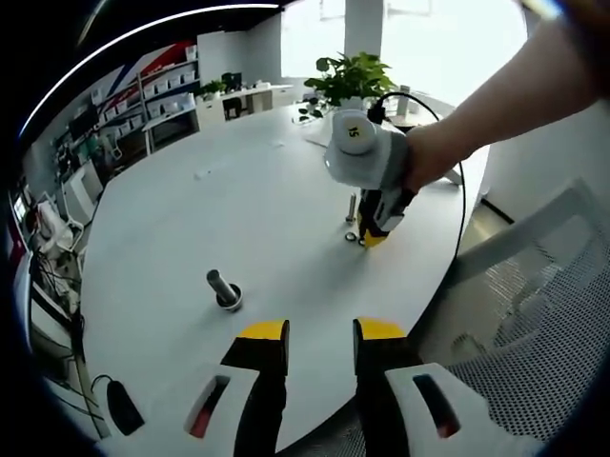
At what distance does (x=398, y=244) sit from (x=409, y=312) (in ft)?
0.401

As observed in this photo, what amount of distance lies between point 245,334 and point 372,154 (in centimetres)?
16.6

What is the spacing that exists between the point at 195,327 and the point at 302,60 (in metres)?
4.269

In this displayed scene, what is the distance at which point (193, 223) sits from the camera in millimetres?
354

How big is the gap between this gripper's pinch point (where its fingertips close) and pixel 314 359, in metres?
0.121

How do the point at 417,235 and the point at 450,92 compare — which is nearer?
the point at 417,235

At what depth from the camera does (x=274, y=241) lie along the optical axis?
32.3 centimetres

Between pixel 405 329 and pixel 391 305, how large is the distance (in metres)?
0.040

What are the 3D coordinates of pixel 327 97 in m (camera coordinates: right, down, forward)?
(0.040, -0.594, 0.757)

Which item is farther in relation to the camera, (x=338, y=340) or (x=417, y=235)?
(x=417, y=235)

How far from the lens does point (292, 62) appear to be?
297.0cm

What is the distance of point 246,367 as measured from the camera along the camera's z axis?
0.063m

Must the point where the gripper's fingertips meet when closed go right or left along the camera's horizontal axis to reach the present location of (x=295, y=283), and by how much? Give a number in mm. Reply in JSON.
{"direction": "left", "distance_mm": 28}

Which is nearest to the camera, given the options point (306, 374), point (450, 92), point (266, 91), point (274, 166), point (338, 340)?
point (306, 374)

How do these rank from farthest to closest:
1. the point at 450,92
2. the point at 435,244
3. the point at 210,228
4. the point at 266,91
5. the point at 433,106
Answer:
1. the point at 266,91
2. the point at 433,106
3. the point at 450,92
4. the point at 210,228
5. the point at 435,244

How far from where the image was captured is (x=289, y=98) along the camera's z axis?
109.62 inches

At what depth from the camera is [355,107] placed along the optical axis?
0.801 m

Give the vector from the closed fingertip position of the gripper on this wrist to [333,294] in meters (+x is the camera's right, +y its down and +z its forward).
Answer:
(0.022, 0.034, 0.134)

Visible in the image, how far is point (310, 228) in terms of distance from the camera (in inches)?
13.52

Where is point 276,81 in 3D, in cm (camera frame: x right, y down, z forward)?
(-90.8, -327.4, 345.9)

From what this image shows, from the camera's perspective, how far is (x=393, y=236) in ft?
1.090

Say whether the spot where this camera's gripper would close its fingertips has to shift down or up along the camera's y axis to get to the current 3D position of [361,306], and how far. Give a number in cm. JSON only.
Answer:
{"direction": "down", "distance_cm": 4.7}

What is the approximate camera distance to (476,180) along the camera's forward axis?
51.4 cm

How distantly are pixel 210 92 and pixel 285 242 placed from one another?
3512 millimetres

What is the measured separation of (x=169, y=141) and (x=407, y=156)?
5268mm

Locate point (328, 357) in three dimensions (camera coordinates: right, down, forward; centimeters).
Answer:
(1.1, 14.6, 19.9)
